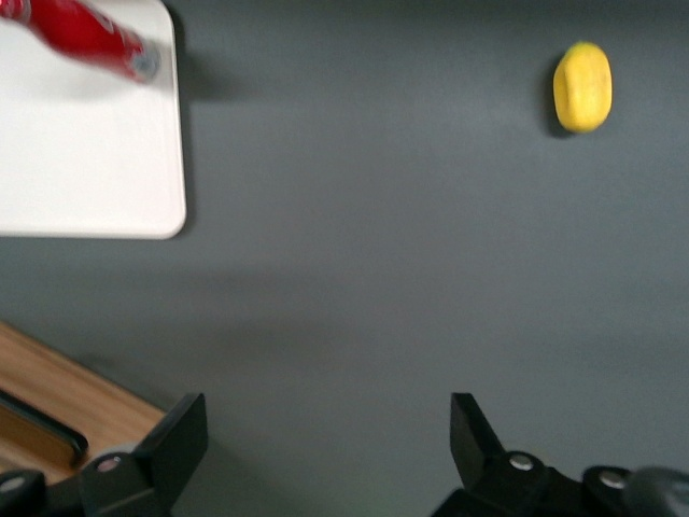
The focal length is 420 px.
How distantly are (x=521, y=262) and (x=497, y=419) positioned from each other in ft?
0.693

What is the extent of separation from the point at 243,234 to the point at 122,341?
8.71 inches

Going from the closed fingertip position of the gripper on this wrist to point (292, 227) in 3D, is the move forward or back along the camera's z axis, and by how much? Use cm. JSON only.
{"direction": "forward", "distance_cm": 34.0}

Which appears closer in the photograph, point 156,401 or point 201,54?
point 201,54

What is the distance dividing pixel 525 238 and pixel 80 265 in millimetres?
547

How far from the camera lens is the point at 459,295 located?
504mm

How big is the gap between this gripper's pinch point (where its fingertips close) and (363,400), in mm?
407

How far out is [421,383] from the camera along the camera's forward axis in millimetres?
532

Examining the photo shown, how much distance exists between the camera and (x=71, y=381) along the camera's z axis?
52.1cm

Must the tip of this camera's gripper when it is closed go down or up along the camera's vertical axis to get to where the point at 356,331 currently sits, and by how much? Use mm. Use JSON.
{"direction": "down", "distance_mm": 37}

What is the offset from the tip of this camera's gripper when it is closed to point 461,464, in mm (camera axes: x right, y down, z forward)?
(42, 5, -37)

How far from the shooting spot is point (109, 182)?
0.491 meters

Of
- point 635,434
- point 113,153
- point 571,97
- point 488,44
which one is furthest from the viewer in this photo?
point 635,434

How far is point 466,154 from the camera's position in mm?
468

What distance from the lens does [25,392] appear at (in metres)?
0.477

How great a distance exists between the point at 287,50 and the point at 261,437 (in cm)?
48.5

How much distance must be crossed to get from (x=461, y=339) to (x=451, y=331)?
0.056 feet

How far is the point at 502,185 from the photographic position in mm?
474

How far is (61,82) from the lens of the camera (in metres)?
0.468

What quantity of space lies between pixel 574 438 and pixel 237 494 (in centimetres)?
46.5

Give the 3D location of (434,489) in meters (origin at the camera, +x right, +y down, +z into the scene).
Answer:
(0.117, 0.316, 0.565)

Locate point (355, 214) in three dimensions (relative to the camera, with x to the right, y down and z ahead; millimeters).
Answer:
(8, -52, 488)

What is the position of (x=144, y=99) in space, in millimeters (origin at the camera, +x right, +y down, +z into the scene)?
(-233, -182, 469)

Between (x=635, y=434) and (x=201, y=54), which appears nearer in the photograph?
(x=201, y=54)

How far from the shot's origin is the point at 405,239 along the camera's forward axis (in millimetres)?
492

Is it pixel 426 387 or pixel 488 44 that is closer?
pixel 488 44

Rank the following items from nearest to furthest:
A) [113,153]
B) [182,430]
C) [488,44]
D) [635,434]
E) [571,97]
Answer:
[182,430] → [571,97] → [488,44] → [113,153] → [635,434]
